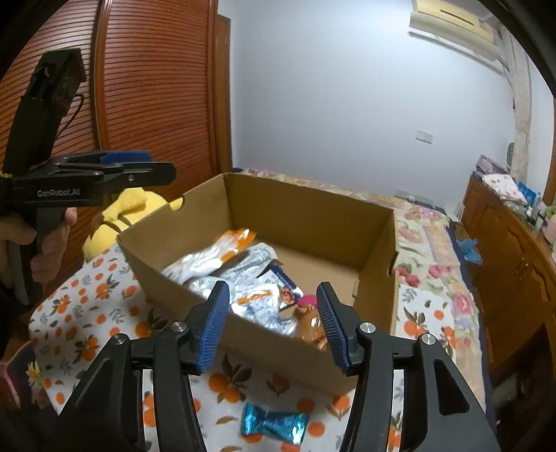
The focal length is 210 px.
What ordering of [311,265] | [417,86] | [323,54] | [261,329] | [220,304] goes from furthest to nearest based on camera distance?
[323,54]
[417,86]
[311,265]
[261,329]
[220,304]

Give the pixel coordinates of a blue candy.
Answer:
(275, 422)

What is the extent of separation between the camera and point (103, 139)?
0.582 meters

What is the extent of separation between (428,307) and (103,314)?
1.741 ft

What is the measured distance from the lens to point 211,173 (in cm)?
129.1

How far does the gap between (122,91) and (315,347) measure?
1008mm

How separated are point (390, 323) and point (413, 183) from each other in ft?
6.742

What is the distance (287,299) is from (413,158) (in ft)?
6.385

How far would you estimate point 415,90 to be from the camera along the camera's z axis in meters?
1.225

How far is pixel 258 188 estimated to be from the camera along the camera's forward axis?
1.216ft

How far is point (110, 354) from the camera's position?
0.053m

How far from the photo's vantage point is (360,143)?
173.1 cm

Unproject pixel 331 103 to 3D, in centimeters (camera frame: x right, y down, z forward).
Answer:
(53.0, -114.4, 164.1)

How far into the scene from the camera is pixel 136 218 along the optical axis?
62.5 cm

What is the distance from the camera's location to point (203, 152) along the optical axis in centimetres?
117.9

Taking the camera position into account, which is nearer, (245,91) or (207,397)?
(207,397)

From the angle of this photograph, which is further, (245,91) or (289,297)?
(245,91)

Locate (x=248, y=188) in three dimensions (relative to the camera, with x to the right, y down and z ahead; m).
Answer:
(-0.044, -0.075, 0.380)
